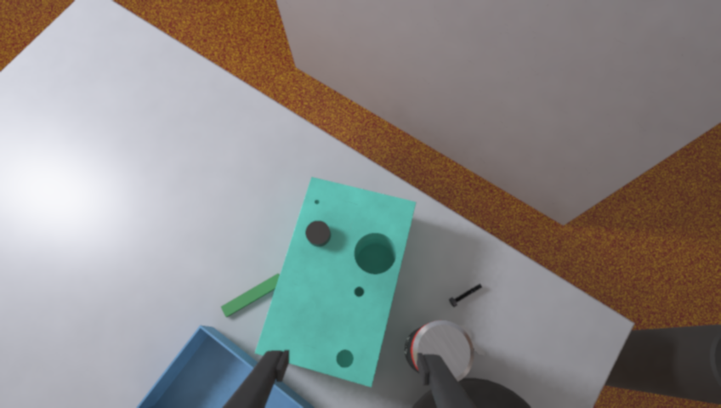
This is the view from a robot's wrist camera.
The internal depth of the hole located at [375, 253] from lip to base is 2.2 inches.
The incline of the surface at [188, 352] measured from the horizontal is 89°.
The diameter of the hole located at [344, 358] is 0.7 inches.
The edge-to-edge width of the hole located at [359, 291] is 0.4 inches.
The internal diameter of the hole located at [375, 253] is 1.8 inches.
